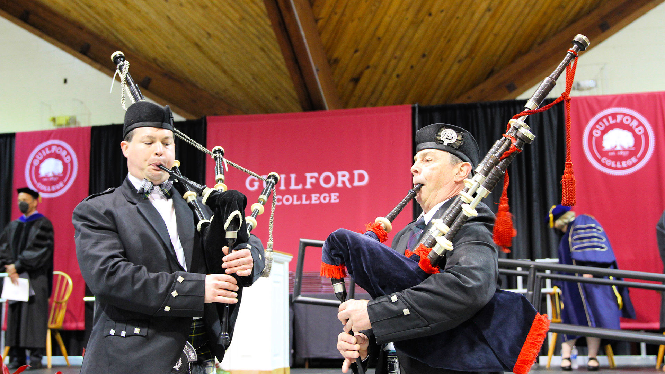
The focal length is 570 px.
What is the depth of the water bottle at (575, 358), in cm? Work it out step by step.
Opposite edges: (574, 345), (575, 369)
Physical span ≈ 21.0 cm
Span in pixels = √((575 − 574)² + (369 − 345)²) = 24 px
Depth = focal length × physical span / span in pixels = 570 × 21.0 / 24 = 498.8 cm
